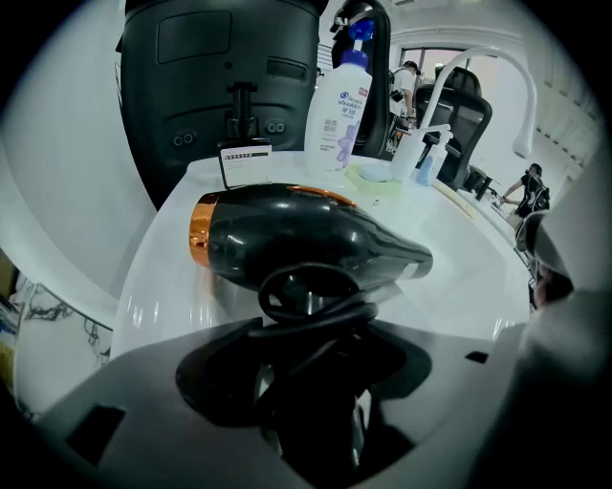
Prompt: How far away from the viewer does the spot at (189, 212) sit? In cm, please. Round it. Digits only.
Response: 13

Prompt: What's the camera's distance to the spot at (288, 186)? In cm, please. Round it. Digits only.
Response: 10

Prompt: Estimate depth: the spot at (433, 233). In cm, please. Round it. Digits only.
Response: 21

